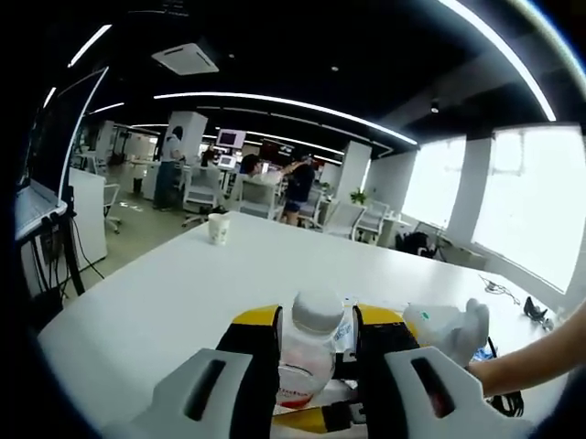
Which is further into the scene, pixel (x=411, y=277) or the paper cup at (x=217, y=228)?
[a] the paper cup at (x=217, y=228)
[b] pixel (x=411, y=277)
b
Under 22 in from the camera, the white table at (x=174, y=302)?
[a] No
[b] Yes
b
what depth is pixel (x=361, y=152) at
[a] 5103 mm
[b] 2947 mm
a
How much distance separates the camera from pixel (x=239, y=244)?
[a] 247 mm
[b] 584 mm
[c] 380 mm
b
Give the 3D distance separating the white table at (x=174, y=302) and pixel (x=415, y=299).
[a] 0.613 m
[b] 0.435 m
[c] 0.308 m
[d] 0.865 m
a
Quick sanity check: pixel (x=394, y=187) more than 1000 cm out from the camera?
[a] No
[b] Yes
a
